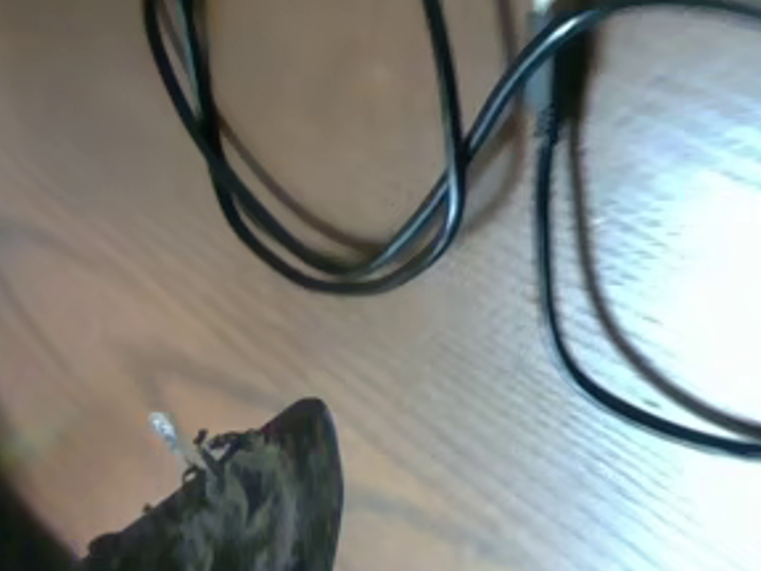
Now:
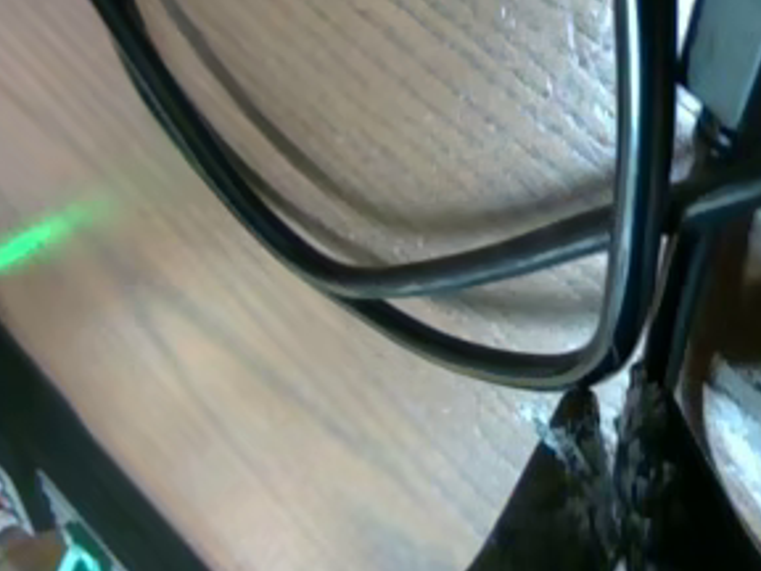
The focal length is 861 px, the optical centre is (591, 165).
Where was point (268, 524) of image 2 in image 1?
hidden
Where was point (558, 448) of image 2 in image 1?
on the gripper
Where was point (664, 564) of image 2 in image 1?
on the gripper
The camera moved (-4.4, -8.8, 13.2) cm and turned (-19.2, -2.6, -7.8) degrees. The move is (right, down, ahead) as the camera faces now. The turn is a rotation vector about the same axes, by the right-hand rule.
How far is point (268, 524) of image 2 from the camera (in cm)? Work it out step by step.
Same point in image 1: hidden, so can't triangulate
Depth ≈ 24.2 cm
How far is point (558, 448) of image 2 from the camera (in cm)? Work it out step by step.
Same point in image 1: it moves with the camera, so can't triangulate
Depth ≈ 8.7 cm
